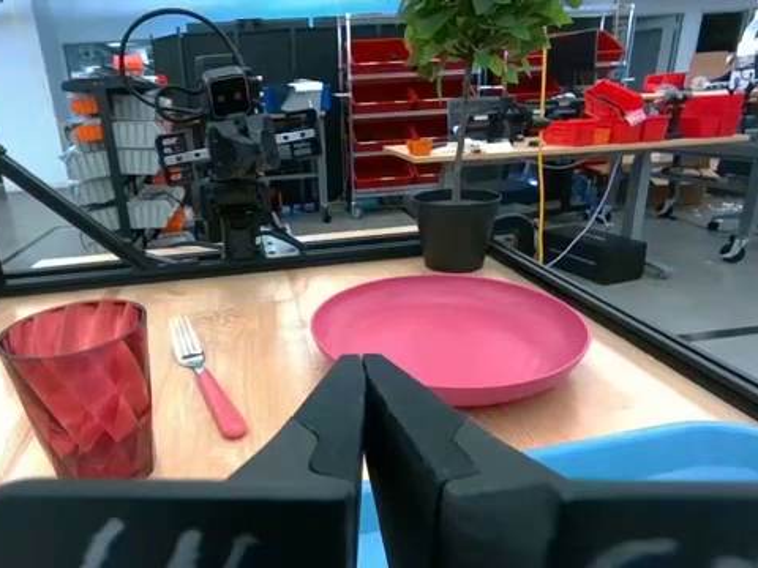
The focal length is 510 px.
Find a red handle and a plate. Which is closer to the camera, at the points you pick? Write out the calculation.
Red handle: at (228, 417), depth ≈ 39.7 cm
Plate: at (487, 340), depth ≈ 49.3 cm
Depths: 39.7 < 49.3
Answer: red handle
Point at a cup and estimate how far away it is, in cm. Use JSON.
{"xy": [79, 377], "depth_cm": 28.5}
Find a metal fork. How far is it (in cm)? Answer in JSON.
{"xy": [188, 352], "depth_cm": 50.9}
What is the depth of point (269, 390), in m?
0.438
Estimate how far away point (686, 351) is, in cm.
43.0
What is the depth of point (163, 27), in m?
4.288
